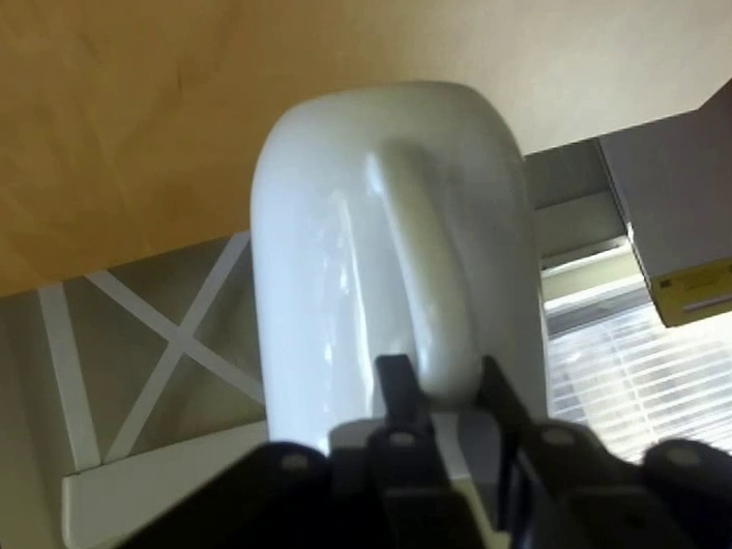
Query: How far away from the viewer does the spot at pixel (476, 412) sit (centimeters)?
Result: 15.5
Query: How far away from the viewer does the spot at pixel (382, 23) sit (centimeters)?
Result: 34.8
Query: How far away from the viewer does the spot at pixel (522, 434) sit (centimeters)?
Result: 13.2
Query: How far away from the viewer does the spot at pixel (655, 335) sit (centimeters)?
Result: 134.3
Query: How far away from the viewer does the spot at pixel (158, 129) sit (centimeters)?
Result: 36.7
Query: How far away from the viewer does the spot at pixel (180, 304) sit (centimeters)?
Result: 106.0
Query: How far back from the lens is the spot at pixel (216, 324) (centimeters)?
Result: 108.4
